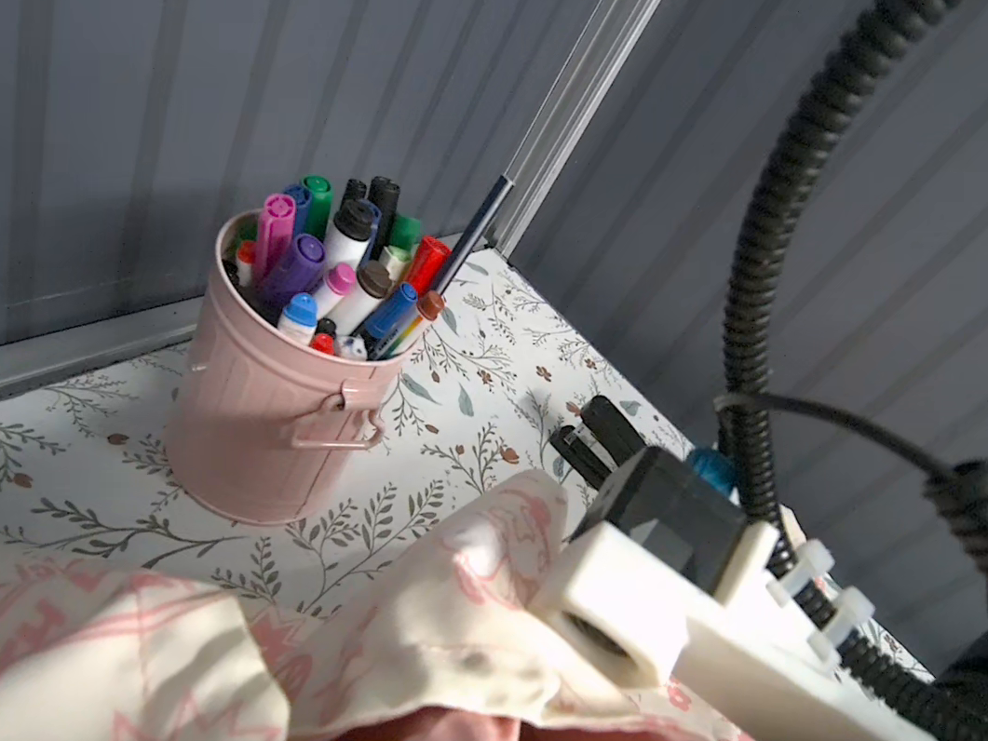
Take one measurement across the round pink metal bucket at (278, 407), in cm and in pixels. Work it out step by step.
Actual size ≈ 8.7 cm
Opposite edges: (189, 352), (382, 402)
Size in the image = √((382 - 189)² + (402 - 352)²) = 199 px
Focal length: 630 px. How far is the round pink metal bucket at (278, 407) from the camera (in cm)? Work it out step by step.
Distance from the camera = focal length × actual size / size in the image = 630 × 8.7 / 199 = 27.5 cm
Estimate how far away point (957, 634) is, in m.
0.605
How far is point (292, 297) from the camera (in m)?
0.249
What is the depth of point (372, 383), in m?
0.269
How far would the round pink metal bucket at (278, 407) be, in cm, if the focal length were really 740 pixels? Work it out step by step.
Distance from the camera = focal length × actual size / size in the image = 740 × 8.7 / 199 = 32.4 cm
